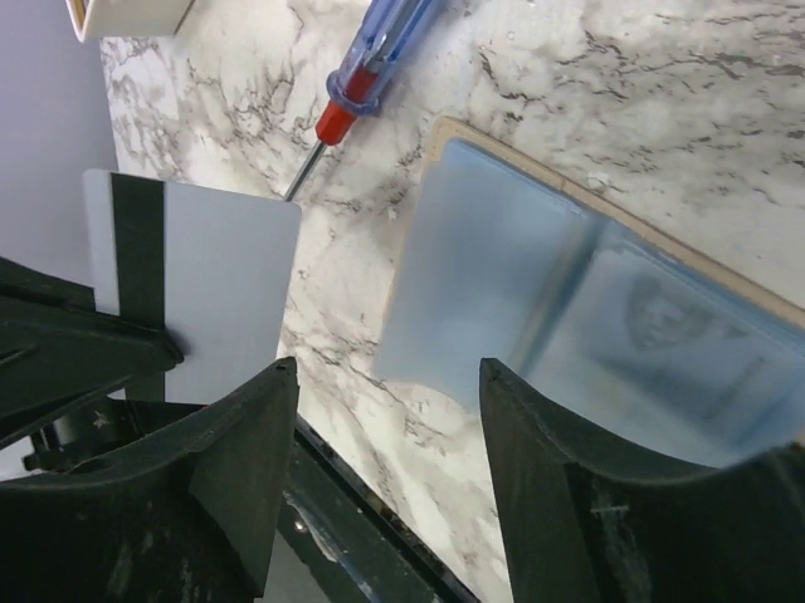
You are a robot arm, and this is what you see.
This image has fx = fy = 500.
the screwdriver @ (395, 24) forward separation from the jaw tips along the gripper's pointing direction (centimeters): 11
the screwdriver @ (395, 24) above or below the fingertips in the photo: above
